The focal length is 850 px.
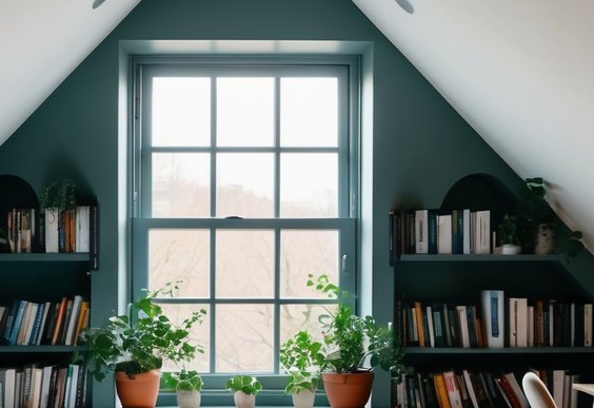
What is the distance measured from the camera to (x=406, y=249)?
13.7ft

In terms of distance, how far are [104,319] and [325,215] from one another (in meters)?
1.30

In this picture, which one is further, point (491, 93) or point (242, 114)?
point (242, 114)

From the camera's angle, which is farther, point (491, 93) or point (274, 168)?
point (274, 168)

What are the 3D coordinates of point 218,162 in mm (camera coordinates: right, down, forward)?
(-420, -215, 4538)

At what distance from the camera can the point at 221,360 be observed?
4.40 metres

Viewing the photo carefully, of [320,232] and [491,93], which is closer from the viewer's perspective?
[491,93]

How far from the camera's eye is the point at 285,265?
4.45m

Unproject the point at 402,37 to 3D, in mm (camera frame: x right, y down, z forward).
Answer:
(496, -778, 4106)

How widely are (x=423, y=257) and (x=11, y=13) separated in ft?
7.08

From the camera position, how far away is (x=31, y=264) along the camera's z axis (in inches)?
168

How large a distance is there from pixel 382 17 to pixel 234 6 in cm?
73

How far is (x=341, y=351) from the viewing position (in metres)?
3.99

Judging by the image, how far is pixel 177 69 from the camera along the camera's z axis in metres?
4.57

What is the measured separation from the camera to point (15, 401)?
392cm

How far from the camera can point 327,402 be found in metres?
4.41

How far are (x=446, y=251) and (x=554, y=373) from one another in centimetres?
78

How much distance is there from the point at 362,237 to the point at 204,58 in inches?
49.7

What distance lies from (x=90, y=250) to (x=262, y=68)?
1366mm

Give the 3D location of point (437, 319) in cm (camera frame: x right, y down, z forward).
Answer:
(69, 57, 416)

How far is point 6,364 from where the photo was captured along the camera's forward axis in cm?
417
